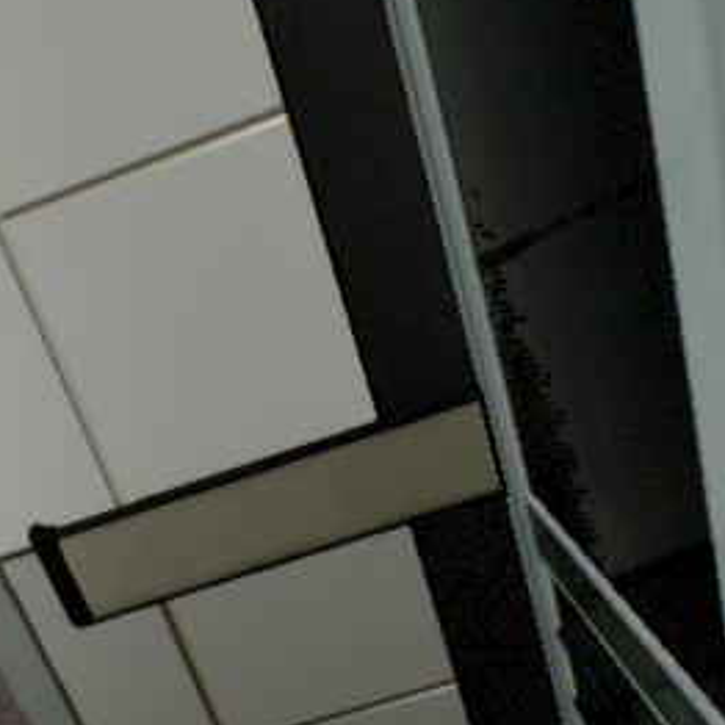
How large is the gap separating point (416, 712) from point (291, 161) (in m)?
0.98

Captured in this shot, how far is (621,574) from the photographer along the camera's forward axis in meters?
1.10

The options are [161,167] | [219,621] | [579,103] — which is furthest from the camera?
[219,621]

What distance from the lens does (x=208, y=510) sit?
1341 millimetres

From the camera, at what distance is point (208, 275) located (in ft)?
4.24

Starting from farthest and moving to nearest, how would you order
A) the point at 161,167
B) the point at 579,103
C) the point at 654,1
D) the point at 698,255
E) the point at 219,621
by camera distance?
the point at 219,621 > the point at 161,167 > the point at 579,103 > the point at 698,255 > the point at 654,1

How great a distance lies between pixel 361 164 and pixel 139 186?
1.00ft

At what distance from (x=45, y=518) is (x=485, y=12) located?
0.94 meters

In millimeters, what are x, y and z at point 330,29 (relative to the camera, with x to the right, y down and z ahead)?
(-54, -420, 1207)

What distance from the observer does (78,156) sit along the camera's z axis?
1.21m

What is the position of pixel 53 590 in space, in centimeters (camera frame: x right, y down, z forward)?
(-52, 38, 139)

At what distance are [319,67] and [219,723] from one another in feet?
3.59

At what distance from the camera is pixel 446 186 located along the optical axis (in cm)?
126

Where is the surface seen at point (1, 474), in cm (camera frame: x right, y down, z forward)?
(-57, 18, 131)

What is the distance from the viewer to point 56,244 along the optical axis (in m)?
1.24

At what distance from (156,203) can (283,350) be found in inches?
11.2

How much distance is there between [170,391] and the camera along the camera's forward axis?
1.33 m

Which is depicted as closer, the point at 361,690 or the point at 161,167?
the point at 161,167

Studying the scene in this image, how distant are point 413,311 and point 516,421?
0.73ft

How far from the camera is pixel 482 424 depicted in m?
1.39

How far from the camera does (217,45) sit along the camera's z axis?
47.7 inches

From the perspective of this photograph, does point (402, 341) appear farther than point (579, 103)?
Yes

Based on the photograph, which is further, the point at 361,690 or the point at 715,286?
the point at 361,690
